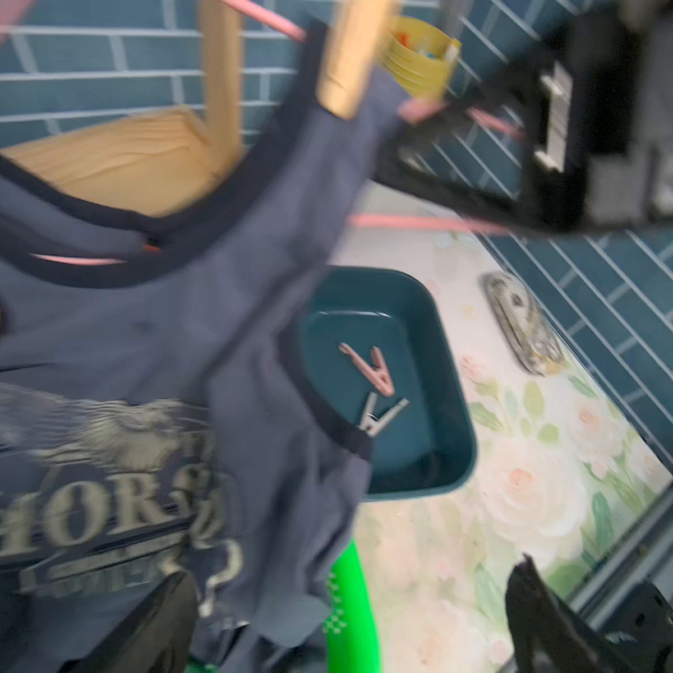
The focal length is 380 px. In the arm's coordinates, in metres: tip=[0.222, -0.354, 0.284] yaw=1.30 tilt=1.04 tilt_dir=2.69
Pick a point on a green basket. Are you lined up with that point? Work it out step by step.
Green basket: pixel (350, 632)
Going straight down, the gripper lands at: (258, 596)
Error right in the image ≈ 0.053 m
Error up in the image ≈ -0.020 m
Image right, in the arm's axes = (cos(yaw), sin(yaw)) = (cos(1.30), sin(1.30)) = (0.267, 0.964)
Image up, in the arm's axes = (-sin(yaw), cos(yaw)) = (-0.964, 0.267)
Move = error right × image right + error up × image up = 0.053 × (0.267, 0.964) + (-0.020) × (-0.964, 0.267) = (0.033, 0.046) m
New position = tip + move = (0.222, -0.354) + (0.033, 0.046) = (0.255, -0.308) m
Distance to move = √(0.033² + 0.046²) = 0.057 m
Lined up (within 0.02 m)? 0.057 ≥ 0.02, so no
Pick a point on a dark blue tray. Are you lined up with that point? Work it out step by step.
Dark blue tray: pixel (373, 307)
Going straight down, the gripper lands at: (258, 596)
Error right in the image ≈ 0.110 m
Error up in the image ≈ 0.300 m
Image right, in the arm's axes = (cos(yaw), sin(yaw)) = (cos(1.30), sin(1.30)) = (0.267, 0.964)
Image up, in the arm's axes = (-sin(yaw), cos(yaw)) = (-0.964, 0.267)
Move = error right × image right + error up × image up = 0.110 × (0.267, 0.964) + 0.300 × (-0.964, 0.267) = (-0.260, 0.186) m
New position = tip + move = (0.222, -0.354) + (-0.260, 0.186) = (-0.038, -0.168) m
Distance to move = √((-0.260)² + 0.186²) = 0.320 m
Lined up (within 0.02 m)? 0.320 ≥ 0.02, so no
